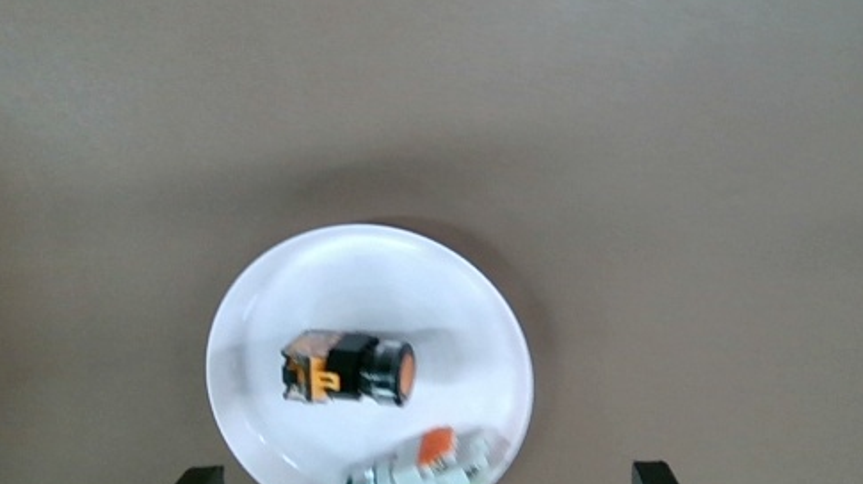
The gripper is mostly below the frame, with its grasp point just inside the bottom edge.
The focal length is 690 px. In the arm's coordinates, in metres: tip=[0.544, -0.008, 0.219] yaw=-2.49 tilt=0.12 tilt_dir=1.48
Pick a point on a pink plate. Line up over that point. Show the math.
Pink plate: pixel (257, 331)
Spot straight below the gripper: (482, 251)
Offset right in the image ~ -0.131 m
Offset up in the image ~ -0.048 m
Image right, in the arm's axes = (cos(yaw), sin(yaw)) = (cos(-2.49), sin(-2.49)) = (-0.795, -0.606)
Image up, in the arm's axes = (-sin(yaw), cos(yaw)) = (0.606, -0.795)
Move = offset right * image right + offset up * image up = -0.131 * (-0.795, -0.606) + (-0.048) * (0.606, -0.795) = (0.075, 0.118) m
Goal = tip + move = (0.544, -0.008) + (0.075, 0.118) = (0.619, 0.110) m
Length of the move = sqrt(0.075**2 + 0.118**2) = 0.140 m
Lined up already (within 0.02 m)? 0.140 >= 0.02, so no
